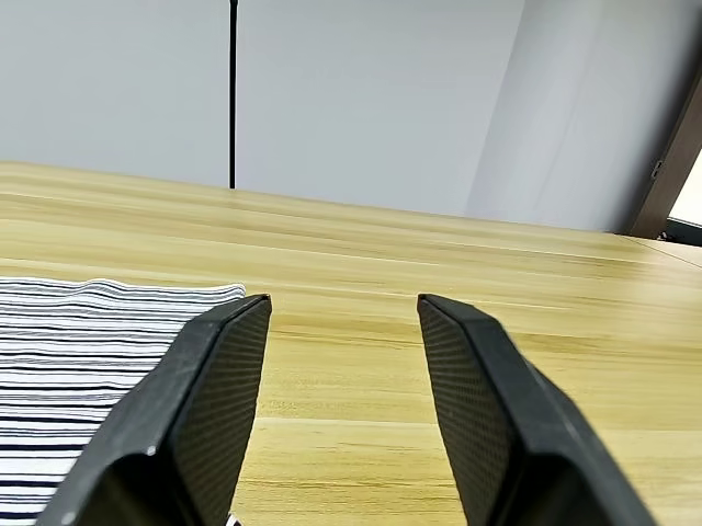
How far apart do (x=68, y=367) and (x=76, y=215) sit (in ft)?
1.28

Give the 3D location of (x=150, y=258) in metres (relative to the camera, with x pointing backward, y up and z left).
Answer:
(-0.413, 0.029, 0.248)

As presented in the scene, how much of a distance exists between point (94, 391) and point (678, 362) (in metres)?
0.54

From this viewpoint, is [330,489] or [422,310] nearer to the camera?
[422,310]

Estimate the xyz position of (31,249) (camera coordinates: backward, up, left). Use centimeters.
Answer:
(-39.0, 3.8, 37.7)

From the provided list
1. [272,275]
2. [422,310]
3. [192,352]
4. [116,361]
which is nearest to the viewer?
[192,352]

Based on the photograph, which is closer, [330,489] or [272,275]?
[330,489]

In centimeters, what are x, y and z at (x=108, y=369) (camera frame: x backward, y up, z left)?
(-24.0, -6.4, 17.5)

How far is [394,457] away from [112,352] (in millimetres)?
223

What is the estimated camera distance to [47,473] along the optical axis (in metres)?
0.17

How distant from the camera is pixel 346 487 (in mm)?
187

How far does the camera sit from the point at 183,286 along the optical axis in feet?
1.19

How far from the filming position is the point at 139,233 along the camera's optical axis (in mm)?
479

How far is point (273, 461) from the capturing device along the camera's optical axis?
7.66 inches

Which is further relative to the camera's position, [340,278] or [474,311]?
[340,278]

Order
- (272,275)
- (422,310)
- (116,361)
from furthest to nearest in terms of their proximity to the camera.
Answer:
1. (272,275)
2. (116,361)
3. (422,310)

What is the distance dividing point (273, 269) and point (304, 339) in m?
0.15

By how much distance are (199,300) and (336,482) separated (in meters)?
0.23

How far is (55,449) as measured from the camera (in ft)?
0.60

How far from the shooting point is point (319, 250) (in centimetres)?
51.7

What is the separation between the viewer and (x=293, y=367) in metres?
0.27

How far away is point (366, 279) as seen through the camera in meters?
0.44

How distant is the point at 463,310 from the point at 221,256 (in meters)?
0.42
